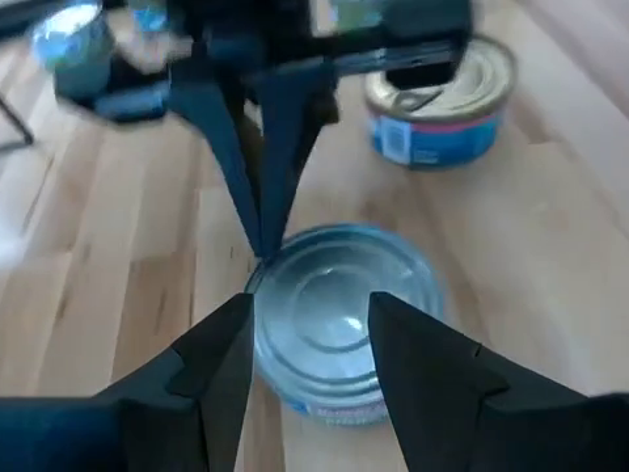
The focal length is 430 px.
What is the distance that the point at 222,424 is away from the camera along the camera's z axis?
0.068m

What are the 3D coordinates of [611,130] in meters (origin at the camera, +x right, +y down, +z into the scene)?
(0.172, -0.061, 0.261)

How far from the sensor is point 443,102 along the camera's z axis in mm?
237

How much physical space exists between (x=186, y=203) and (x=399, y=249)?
15.6cm

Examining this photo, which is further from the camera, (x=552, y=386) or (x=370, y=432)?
(x=370, y=432)

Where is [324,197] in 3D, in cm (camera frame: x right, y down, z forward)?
(0.5, -2.4, 26.2)

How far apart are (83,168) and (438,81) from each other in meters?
0.267

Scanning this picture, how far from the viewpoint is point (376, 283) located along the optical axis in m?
0.181

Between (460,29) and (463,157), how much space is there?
4.15 inches

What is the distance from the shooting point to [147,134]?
1.094ft

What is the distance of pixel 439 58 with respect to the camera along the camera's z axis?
0.181 meters

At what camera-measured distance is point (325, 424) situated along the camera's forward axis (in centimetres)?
18.3

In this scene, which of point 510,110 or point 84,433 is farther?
point 510,110

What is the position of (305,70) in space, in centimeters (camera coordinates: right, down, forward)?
(-0.4, -6.5, 16.6)

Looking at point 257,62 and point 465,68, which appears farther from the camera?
point 465,68

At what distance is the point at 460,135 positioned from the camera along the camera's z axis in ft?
0.790

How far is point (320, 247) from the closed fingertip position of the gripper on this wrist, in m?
0.079

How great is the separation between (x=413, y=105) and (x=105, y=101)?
0.522ft

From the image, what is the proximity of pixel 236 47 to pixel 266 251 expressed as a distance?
0.085 meters

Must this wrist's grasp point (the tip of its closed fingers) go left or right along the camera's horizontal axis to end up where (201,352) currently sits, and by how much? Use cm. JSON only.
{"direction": "left", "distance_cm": 2.0}

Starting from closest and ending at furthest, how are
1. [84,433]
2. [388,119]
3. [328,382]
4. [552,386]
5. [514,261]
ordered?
[84,433]
[552,386]
[328,382]
[514,261]
[388,119]

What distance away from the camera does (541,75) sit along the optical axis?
301mm

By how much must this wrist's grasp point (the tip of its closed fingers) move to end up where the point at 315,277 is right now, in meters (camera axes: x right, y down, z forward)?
(-0.001, -0.003, 0.071)

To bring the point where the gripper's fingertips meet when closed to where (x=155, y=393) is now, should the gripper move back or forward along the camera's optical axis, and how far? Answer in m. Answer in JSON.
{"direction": "back", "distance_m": 0.054}

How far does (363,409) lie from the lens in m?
0.151

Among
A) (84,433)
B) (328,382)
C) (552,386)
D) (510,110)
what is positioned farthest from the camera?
(510,110)

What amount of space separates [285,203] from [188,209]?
0.116 metres
